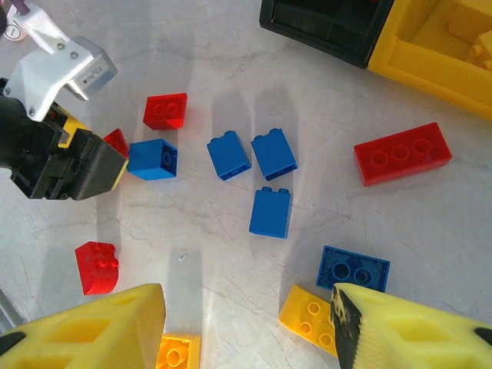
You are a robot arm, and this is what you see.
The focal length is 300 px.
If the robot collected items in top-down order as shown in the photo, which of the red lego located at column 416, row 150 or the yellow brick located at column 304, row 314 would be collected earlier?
the red lego

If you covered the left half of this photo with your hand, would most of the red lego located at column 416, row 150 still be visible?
yes

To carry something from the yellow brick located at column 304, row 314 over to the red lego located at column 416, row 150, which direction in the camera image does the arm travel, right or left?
right

